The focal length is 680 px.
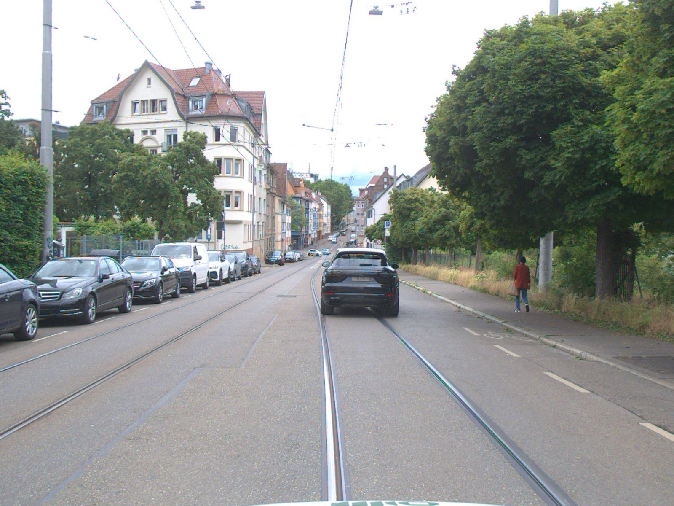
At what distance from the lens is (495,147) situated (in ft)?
48.4

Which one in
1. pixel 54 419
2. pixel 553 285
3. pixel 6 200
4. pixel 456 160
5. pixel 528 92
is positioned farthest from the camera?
pixel 553 285

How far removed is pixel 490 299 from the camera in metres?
25.1

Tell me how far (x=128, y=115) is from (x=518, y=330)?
68140mm

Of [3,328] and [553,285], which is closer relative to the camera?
[3,328]

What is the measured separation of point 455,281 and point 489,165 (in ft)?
68.1

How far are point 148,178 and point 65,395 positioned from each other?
120ft

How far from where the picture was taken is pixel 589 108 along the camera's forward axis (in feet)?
52.0

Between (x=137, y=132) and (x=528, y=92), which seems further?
(x=137, y=132)

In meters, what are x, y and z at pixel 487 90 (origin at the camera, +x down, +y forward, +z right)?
(-3.42, 14.98, 3.32)

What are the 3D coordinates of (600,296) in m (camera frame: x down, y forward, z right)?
(1.05, 17.10, 6.69)

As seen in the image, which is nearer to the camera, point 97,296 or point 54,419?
point 54,419

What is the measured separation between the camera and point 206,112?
236 ft

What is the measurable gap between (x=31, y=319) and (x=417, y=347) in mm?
6909

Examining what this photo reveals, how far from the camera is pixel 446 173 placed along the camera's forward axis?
18720 mm

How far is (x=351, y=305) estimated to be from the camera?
53.3 ft

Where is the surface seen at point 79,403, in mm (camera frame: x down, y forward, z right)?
(1477, 7064, -2654)

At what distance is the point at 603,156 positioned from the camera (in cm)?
1313

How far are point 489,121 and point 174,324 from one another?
799 cm

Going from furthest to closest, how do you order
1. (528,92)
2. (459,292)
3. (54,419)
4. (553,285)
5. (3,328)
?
(459,292) → (553,285) → (528,92) → (3,328) → (54,419)

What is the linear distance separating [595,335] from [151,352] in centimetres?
893

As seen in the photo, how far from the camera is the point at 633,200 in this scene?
14.8 m

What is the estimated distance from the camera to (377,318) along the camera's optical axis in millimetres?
16503
